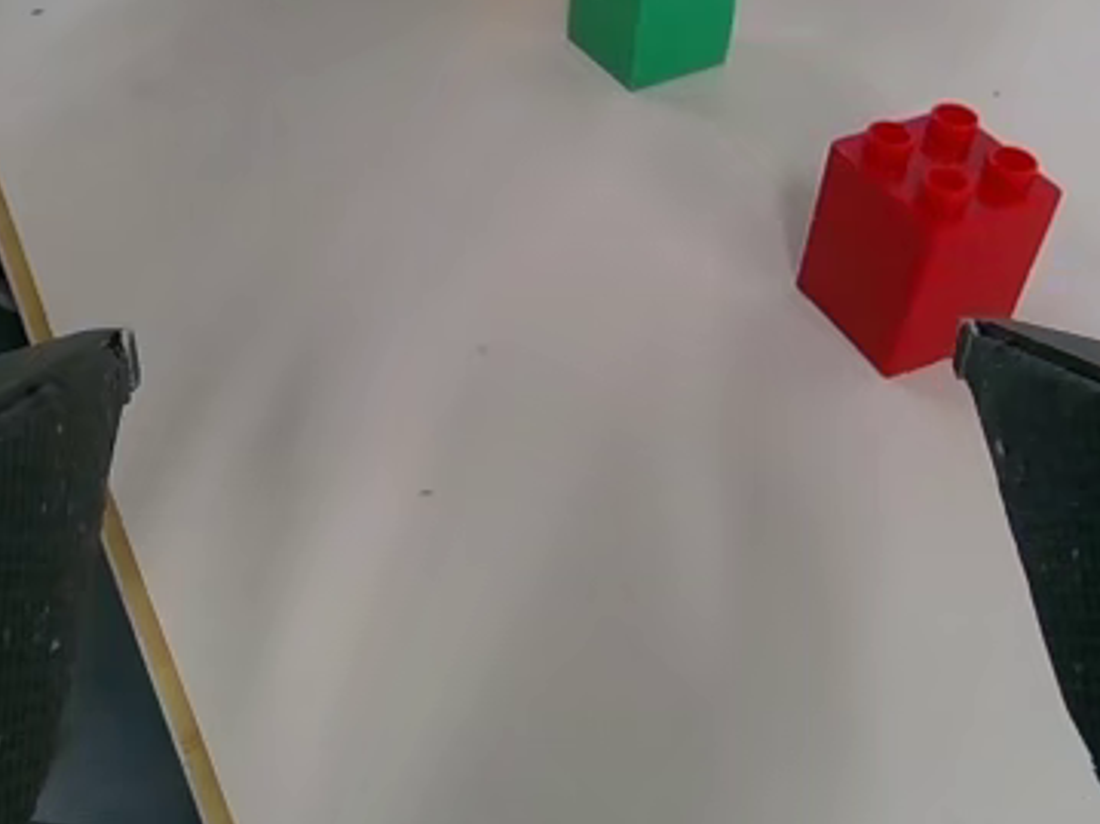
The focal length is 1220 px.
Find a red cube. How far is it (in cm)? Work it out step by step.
Position in the image: (933, 215)
Edge pixels: (831, 316), (1006, 149)
Span in pixels = sqrt((1006 - 831)^2 + (316 - 149)^2) = 242 px
Physical span ≈ 4.5 cm
Distance = focal length * physical span / span in pixels = 1220 * 4.5 / 242 = 22.7 cm
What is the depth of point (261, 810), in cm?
16.9
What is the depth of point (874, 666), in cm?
18.5
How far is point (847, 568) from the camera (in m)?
0.198
